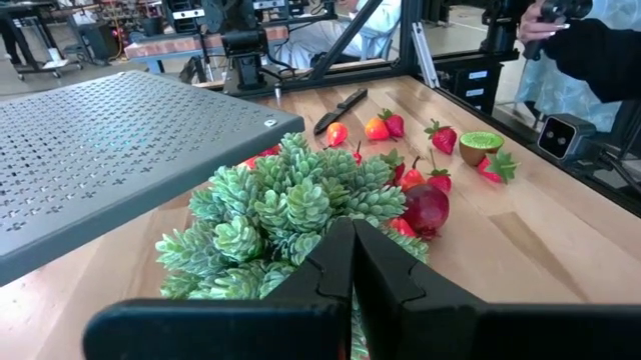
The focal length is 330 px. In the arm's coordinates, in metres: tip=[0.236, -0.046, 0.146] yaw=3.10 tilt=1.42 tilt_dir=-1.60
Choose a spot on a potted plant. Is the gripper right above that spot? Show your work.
Potted plant: pixel (299, 204)
Where the gripper would land: below the image
Gap right in the image ≈ -0.022 m
Gap up in the image ≈ 0.039 m
Image right, in the arm's axes = (cos(yaw), sin(yaw)) = (cos(3.10), sin(3.10)) = (-0.999, 0.042)
Image up, in the arm's axes = (-sin(yaw), cos(yaw)) = (-0.042, -0.999)
Move = gap right × image right + gap up × image up = -0.022 × (-0.999, 0.042) + 0.039 × (-0.042, -0.999) = (0.020, -0.040) m
New position = tip + move = (0.236, -0.046) + (0.020, -0.040) = (0.256, -0.086) m
Distance to move = √(0.020² + (-0.040)²) = 0.045 m
Lined up (within 0.02 m)? 0.045 ≥ 0.02, so no
